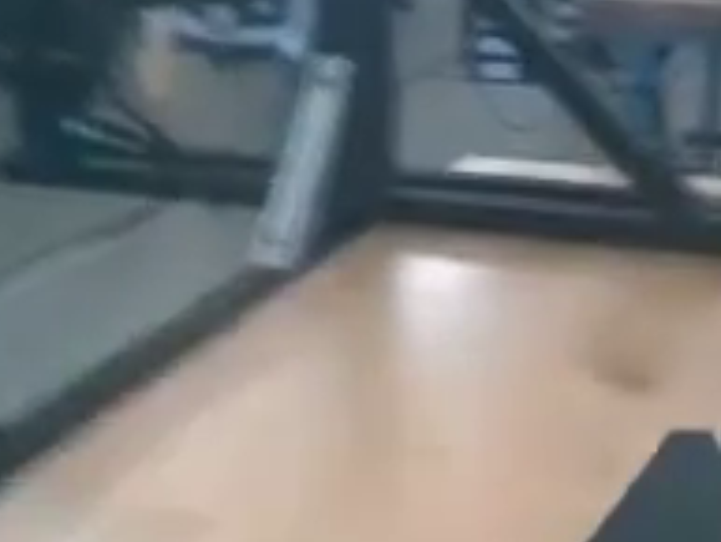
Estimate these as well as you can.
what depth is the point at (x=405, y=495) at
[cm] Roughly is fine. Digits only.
48
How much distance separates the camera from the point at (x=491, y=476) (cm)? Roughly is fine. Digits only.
49
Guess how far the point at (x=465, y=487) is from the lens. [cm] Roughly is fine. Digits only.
48
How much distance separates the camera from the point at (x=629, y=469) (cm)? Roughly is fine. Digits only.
49
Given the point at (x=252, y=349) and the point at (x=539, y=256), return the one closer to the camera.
point at (x=252, y=349)
